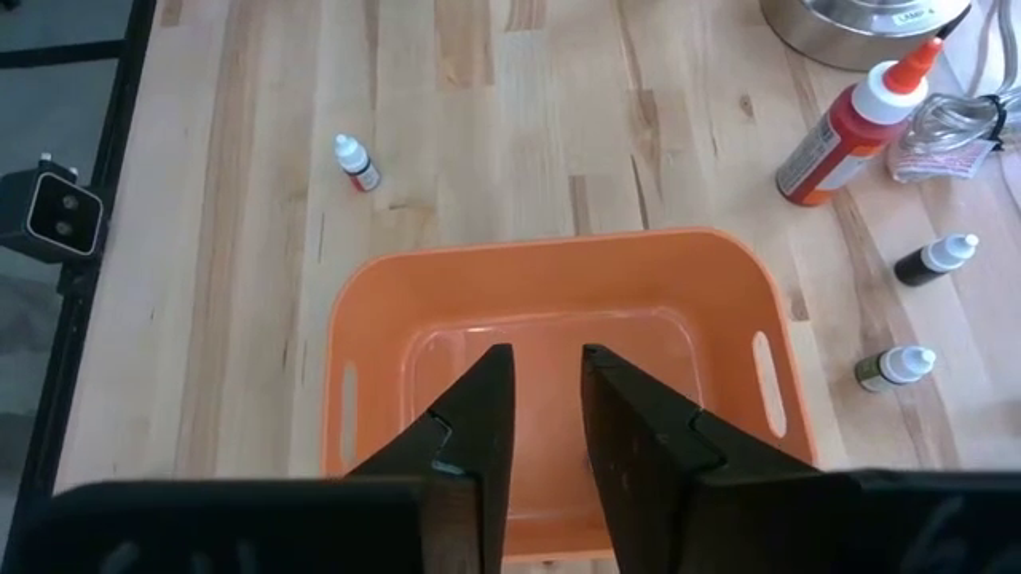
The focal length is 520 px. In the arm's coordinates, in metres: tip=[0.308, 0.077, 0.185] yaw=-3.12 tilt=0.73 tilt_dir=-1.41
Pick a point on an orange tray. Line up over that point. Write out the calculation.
Orange tray: at (661, 294)
Where the gripper would land: (570, 440)
Gap right in the image ≈ 0.054 m
Gap up in the image ≈ 0.078 m
Image right, in the arm's axes = (cos(yaw), sin(yaw)) = (cos(-3.12), sin(-3.12)) = (-1.000, -0.022)
Image up, in the arm's axes = (-sin(yaw), cos(yaw)) = (0.022, -1.000)
Move = gap right × image right + gap up × image up = 0.054 × (-1.000, -0.022) + 0.078 × (0.022, -1.000) = (-0.052, -0.079) m
New position = tip + move = (0.308, 0.077) + (-0.052, -0.079) = (0.256, -0.002) m
Distance to move = √((-0.052)² + (-0.079)²) = 0.095 m
Lined up before moving (within 0.02 m)? 0.095 ≥ 0.02, so no
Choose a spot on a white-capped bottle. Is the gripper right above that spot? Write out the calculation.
White-capped bottle: at (348, 150)
Where the gripper would land: (570, 440)
Gap right in the image ≈ -0.128 m
Gap up in the image ≈ 0.167 m
Image right, in the arm's axes = (cos(yaw), sin(yaw)) = (cos(-3.12), sin(-3.12)) = (-1.000, -0.022)
Image up, in the arm's axes = (-sin(yaw), cos(yaw)) = (0.022, -1.000)
Move = gap right × image right + gap up × image up = -0.128 × (-1.000, -0.022) + 0.167 × (0.022, -1.000) = (0.132, -0.164) m
New position = tip + move = (0.308, 0.077) + (0.132, -0.164) = (0.440, -0.087) m
Distance to move = √(0.132² + (-0.164)²) = 0.211 m
Lined up (within 0.02 m)? 0.211 ≥ 0.02, so no
